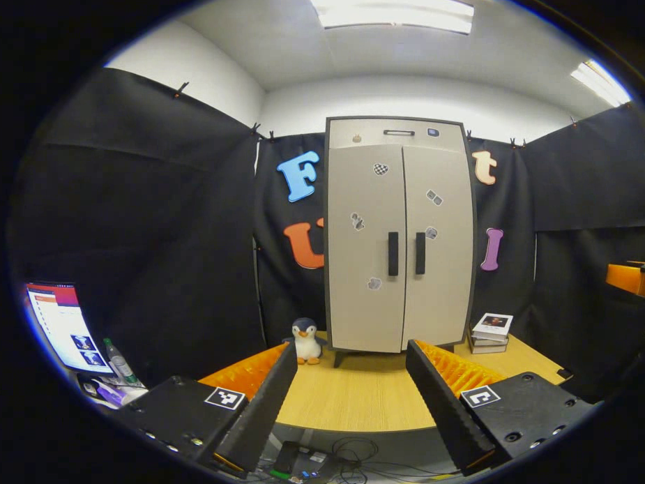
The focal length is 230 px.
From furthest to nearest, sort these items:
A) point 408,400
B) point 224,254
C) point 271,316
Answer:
point 271,316, point 224,254, point 408,400

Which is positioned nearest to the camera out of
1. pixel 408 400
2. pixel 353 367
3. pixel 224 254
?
pixel 408 400

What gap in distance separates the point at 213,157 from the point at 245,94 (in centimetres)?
95.7

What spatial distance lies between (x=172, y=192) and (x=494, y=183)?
1.759m

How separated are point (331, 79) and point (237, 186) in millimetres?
1456

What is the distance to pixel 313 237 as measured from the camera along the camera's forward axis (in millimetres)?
1296

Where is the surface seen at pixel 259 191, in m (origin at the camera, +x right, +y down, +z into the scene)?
(-0.394, -0.350, 1.310)

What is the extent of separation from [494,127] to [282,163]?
64.92 inches

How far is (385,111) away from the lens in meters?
1.467

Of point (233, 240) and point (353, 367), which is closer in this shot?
point (353, 367)

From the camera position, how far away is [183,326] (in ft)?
2.610

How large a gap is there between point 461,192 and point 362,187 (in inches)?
13.33

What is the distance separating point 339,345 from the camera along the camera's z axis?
72.0cm

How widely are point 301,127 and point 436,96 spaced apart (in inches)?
45.57

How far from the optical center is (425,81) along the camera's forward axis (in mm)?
1309

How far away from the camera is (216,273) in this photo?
103.0cm

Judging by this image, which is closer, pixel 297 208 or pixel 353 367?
pixel 353 367

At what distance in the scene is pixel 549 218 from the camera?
79.9 centimetres

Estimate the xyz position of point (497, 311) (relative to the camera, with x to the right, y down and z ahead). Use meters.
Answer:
(1.078, 0.504, 1.017)

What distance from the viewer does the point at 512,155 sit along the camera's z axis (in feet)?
3.299

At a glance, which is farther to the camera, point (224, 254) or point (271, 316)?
point (271, 316)

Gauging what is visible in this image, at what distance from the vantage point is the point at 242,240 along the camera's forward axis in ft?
3.995

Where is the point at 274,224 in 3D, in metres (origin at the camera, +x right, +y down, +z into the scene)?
(-0.295, -0.121, 1.331)
